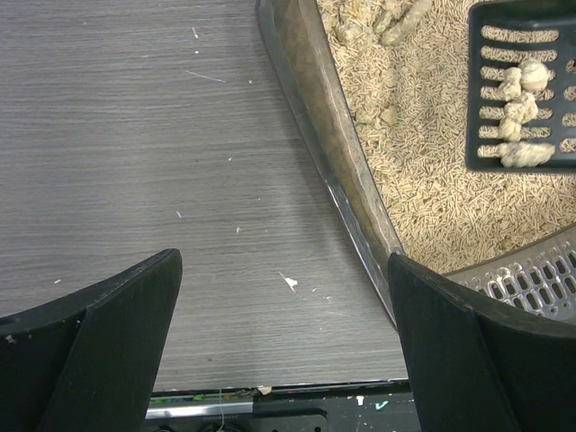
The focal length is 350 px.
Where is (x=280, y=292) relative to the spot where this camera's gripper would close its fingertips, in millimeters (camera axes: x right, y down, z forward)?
(-5, 53, 179)

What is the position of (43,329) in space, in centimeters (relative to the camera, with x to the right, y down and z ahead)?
(-4.6, 2.1, 6.5)

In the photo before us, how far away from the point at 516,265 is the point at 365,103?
0.175 m

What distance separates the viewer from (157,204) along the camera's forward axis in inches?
12.73

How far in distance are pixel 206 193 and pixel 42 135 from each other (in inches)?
6.28

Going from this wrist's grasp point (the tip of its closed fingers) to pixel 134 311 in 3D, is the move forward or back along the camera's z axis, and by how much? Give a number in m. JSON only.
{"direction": "back", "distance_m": 0.046}

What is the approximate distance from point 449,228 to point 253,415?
0.832 feet

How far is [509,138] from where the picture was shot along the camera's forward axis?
0.206 metres

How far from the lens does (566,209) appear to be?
311 mm

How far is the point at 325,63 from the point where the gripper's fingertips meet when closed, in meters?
0.137

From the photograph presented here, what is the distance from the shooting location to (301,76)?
0.799 ft

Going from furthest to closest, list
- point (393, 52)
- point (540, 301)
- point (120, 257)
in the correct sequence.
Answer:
point (120, 257) → point (393, 52) → point (540, 301)

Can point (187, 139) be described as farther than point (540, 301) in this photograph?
Yes

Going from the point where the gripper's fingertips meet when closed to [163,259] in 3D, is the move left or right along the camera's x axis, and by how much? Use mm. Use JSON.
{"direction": "left", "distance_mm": 43}

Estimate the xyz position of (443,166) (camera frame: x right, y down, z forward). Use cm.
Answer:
(13.8, -4.5, 31.0)

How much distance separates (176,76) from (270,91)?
0.086m

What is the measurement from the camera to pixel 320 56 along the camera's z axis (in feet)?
0.723

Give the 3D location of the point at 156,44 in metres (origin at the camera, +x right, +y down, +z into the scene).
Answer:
(-0.120, -0.158, 0.317)

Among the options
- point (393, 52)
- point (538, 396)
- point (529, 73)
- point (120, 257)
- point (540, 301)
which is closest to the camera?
point (538, 396)

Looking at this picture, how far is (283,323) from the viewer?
33.0 cm

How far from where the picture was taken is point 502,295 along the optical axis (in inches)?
10.07

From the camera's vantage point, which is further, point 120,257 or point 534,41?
point 120,257

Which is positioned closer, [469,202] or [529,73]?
[529,73]

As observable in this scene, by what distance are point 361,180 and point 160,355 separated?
6.45 inches

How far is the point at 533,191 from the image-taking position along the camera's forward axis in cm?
31.0

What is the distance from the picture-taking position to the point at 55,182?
321 millimetres

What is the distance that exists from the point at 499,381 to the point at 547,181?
311 millimetres
